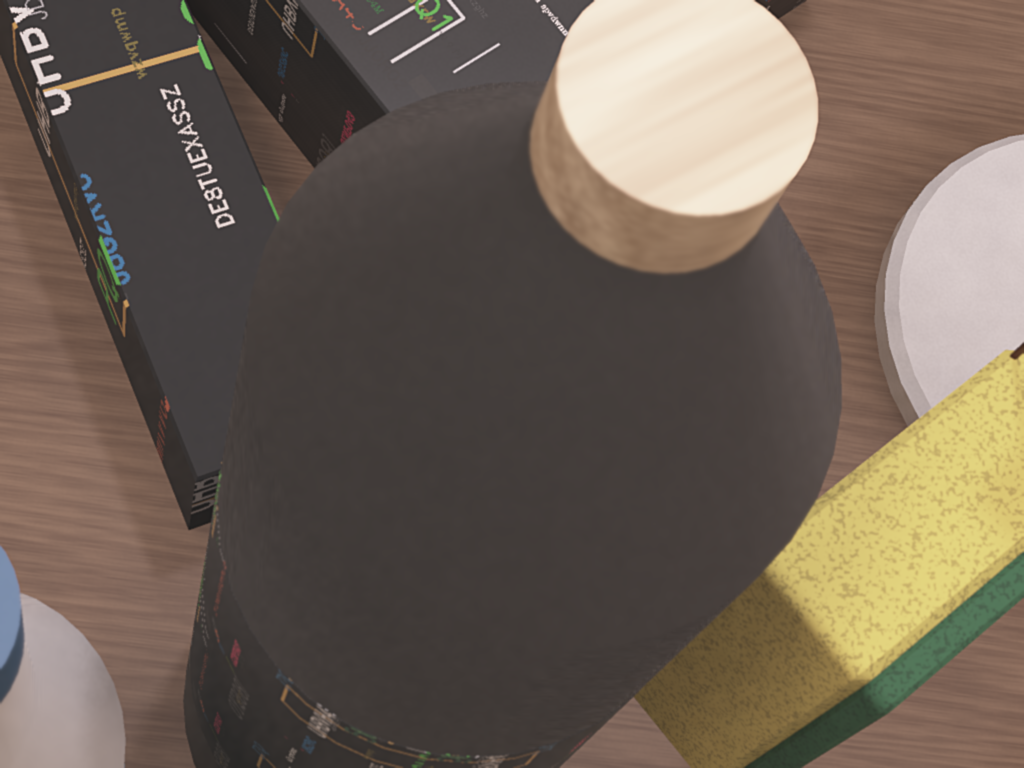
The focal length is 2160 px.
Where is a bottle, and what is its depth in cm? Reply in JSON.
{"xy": [518, 405], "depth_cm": 27.0}
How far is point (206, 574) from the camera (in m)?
0.411
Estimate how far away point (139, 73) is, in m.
0.531
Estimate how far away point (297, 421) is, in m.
0.294
